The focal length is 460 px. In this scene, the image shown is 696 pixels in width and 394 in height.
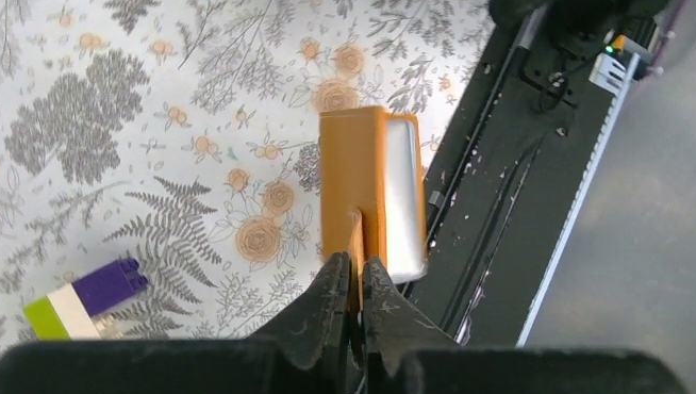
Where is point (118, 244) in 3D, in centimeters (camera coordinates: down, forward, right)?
(4.1, 39.5, -19.6)

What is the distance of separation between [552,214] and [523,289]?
0.082 meters

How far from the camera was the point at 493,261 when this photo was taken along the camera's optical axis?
442 millimetres

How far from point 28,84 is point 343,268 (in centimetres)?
39.7

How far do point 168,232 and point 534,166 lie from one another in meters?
0.355

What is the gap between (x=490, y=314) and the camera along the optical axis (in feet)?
1.432

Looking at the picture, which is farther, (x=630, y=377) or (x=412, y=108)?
(x=412, y=108)

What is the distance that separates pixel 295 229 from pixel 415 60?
0.664ft

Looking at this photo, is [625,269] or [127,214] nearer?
[127,214]

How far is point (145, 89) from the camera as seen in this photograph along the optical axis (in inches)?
16.11

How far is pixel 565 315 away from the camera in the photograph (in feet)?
1.477

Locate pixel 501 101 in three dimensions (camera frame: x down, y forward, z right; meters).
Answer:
(-0.096, 0.460, 0.156)

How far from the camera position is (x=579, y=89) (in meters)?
0.467

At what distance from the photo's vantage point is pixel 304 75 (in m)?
0.432

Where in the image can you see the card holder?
[361,170]

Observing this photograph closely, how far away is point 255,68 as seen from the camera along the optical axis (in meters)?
0.426

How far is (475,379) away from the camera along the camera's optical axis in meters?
0.032

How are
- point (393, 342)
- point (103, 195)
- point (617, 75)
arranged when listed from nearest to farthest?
1. point (393, 342)
2. point (103, 195)
3. point (617, 75)
